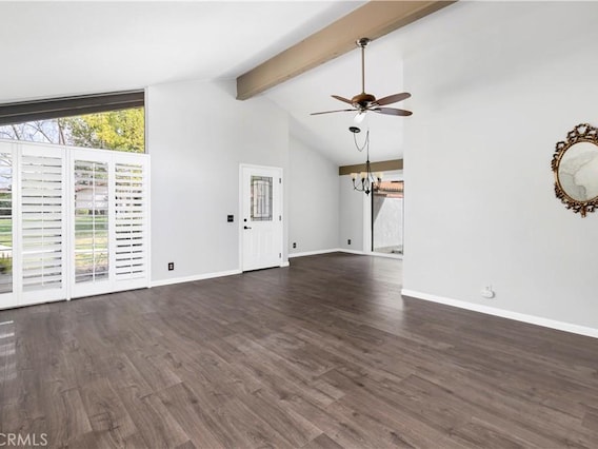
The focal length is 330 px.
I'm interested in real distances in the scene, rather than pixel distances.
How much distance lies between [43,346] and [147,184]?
268cm

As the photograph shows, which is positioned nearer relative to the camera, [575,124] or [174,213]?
[575,124]

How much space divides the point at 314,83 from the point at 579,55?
146 inches

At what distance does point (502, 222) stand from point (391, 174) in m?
4.79

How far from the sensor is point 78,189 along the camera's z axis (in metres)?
4.44

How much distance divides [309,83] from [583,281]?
4829mm

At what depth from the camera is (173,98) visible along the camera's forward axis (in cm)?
534

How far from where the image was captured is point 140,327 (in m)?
3.45

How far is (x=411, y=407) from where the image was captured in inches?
80.6

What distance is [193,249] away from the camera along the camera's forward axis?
18.5 feet

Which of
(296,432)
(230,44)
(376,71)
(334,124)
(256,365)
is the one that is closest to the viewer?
(296,432)

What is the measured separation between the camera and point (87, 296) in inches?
180

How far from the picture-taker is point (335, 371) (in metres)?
2.49

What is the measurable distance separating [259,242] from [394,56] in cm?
404

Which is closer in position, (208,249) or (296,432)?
(296,432)

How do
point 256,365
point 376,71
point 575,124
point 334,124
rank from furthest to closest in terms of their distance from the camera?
point 334,124 > point 376,71 > point 575,124 > point 256,365

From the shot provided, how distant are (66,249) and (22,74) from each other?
2120 millimetres

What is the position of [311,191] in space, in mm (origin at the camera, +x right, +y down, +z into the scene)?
(330, -896, 8848)

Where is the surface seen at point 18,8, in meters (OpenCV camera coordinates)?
(-1.91, -1.47, 2.26)

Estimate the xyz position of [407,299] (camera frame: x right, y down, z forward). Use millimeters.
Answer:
(1497, 1032, 4481)

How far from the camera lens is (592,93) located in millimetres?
3156

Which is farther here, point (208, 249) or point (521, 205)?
point (208, 249)

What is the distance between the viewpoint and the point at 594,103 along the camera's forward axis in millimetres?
3152
